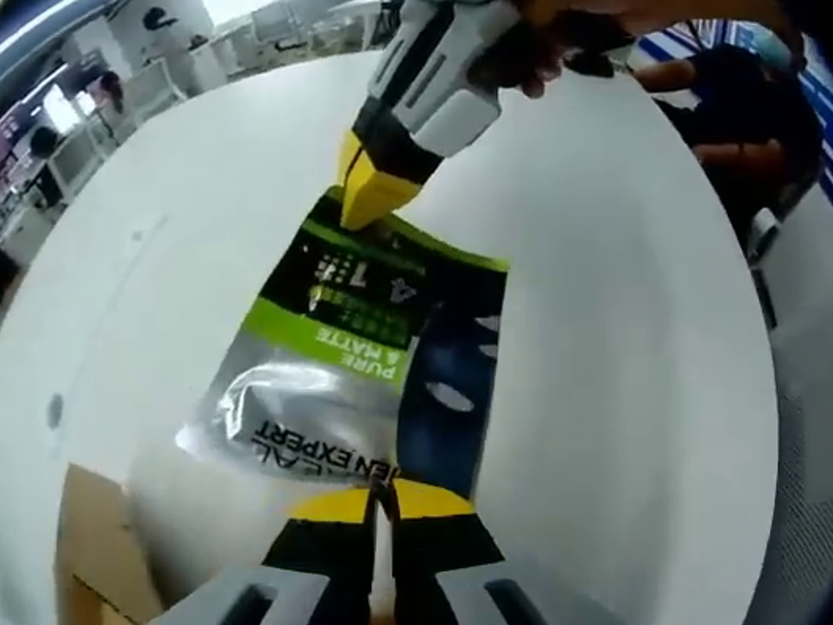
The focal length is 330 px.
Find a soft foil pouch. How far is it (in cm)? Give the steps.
Position in the image: (356, 377)
Endpoints: (247, 314), (487, 419)
Size in pixels = √((487 − 247)² + (419 − 314)²) = 262 px
Real size ≈ 12.1 cm
Distance = focal length × real size / size in pixels = 330 × 12.1 / 262 = 15.2 cm
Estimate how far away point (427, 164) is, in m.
0.12
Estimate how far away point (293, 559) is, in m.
0.06
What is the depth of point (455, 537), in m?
0.07
